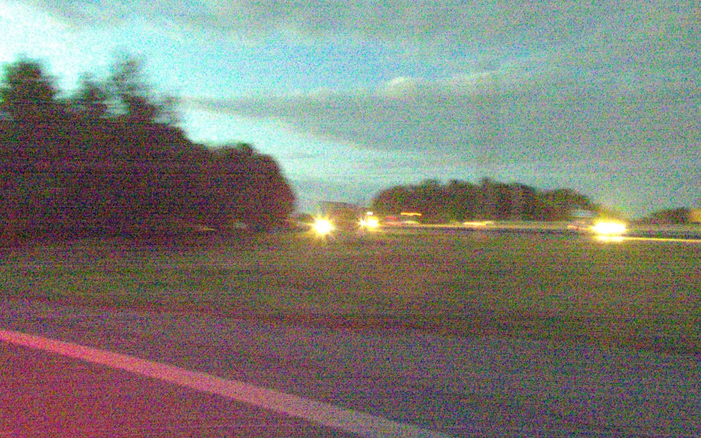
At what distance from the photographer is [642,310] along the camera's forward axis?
7.00 m

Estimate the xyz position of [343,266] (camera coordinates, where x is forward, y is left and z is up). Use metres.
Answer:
(14.73, 0.23, -1.29)

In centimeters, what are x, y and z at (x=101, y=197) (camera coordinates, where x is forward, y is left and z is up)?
(1935, 941, 77)

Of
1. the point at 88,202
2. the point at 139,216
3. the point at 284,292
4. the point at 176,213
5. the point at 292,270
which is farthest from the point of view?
the point at 176,213

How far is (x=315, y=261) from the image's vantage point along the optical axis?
1589cm

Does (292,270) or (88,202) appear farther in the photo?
(88,202)

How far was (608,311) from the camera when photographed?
23.4 ft

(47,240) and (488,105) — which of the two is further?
(488,105)

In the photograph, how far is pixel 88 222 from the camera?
63.5ft

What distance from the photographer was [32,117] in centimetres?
2317

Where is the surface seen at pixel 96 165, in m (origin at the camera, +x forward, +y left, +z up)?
(20.48, 10.15, 2.07)

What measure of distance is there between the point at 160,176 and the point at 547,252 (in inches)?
588

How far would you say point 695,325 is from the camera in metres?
5.97

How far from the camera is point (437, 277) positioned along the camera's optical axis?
458 inches

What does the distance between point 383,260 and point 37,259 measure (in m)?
11.5

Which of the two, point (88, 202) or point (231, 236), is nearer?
point (88, 202)

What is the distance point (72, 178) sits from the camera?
2044 cm

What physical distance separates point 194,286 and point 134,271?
14.0 ft

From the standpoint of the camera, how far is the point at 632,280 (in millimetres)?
10356

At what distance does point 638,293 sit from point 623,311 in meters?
1.91

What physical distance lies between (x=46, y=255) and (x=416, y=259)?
12.5 m

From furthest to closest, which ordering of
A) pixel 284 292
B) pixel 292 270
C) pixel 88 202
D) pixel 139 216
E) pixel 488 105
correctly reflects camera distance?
pixel 488 105
pixel 139 216
pixel 88 202
pixel 292 270
pixel 284 292

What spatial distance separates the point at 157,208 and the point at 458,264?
40.9 ft
